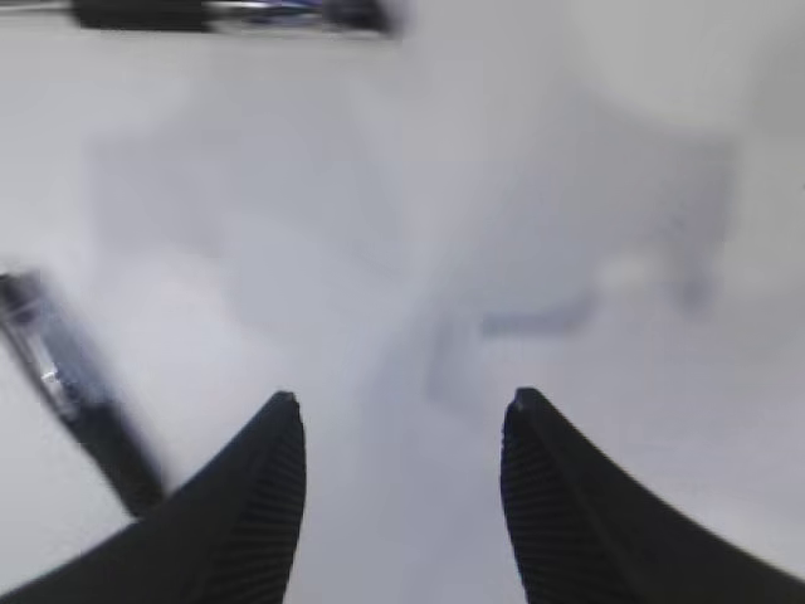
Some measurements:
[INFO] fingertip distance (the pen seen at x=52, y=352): 4 in
